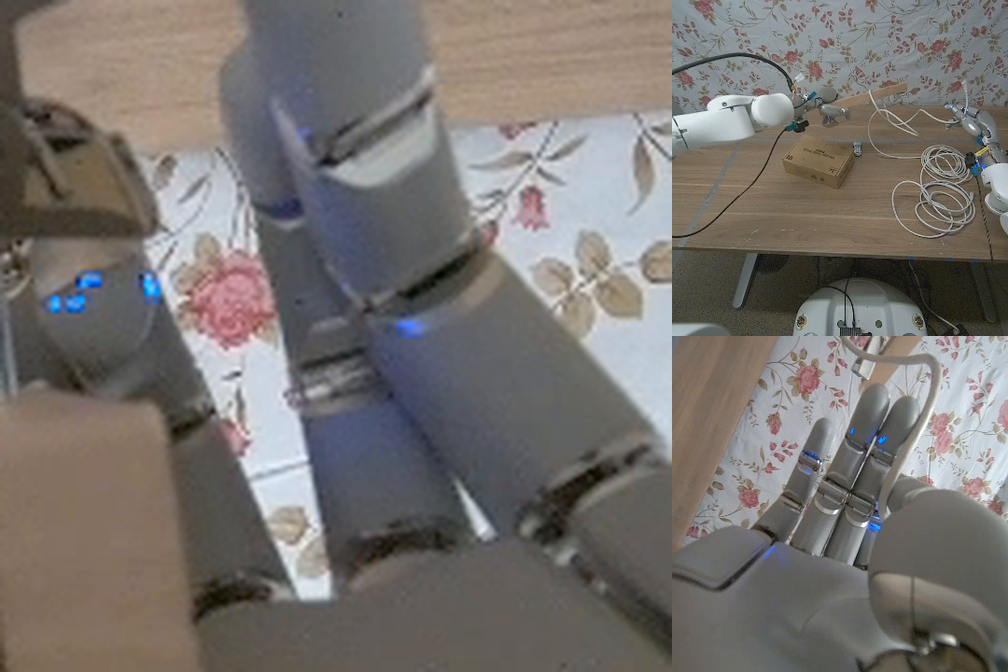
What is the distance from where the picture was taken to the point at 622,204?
525 mm

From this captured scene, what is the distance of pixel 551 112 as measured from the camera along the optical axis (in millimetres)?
534

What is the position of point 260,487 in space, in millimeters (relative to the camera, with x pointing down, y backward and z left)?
(81, -554, 46)

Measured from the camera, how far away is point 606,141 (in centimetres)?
53.7

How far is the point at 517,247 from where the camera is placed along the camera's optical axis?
538mm

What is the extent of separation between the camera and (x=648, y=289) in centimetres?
51.1

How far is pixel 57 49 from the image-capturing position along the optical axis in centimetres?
50.1

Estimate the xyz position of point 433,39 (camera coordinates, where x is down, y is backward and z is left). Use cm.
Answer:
(-12.5, -47.7, -3.8)

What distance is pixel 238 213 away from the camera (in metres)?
0.604

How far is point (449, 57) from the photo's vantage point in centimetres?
49.0

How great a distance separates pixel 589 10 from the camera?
1.477 feet
